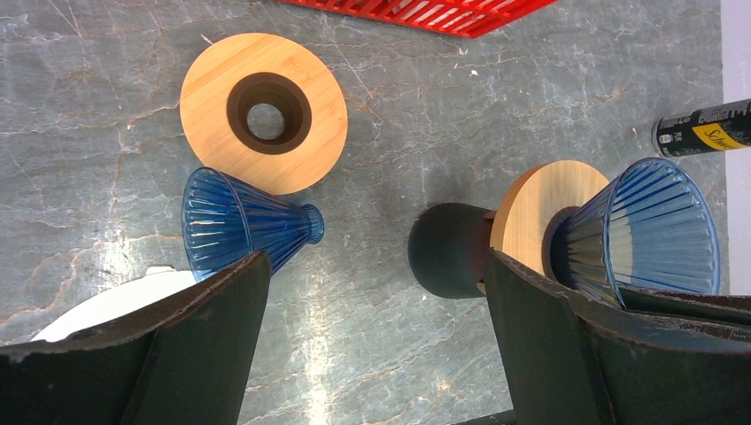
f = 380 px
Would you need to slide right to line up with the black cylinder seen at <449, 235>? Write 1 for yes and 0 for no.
1
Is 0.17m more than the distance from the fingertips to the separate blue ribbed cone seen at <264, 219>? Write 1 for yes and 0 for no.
1
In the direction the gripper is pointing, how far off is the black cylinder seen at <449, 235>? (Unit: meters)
0.103m
